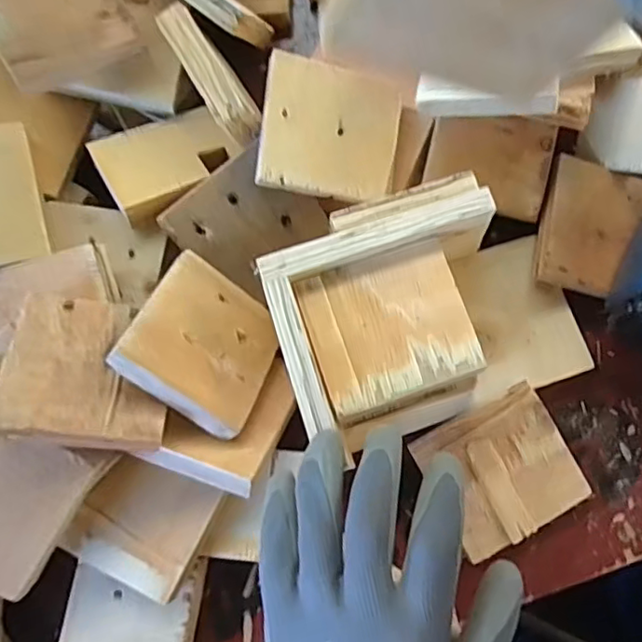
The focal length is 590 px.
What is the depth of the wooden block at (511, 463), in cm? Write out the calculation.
Opposite edges: (423, 474), (546, 408)
Physical span ≈ 9.1 cm
Apparent span = √((546 - 423)² + (474 - 408)²) = 140 px
Depth = focal length · physical span / apparent span = 590 · 9.1 / 140 = 38.4 cm
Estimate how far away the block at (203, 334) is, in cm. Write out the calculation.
Opposite edges: (137, 313), (259, 395)
Physical span ≈ 8.9 cm
Apparent span = √((259 - 137)² + (395 - 313)²) = 147 px
Depth = focal length · physical span / apparent span = 590 · 8.9 / 147 = 35.7 cm
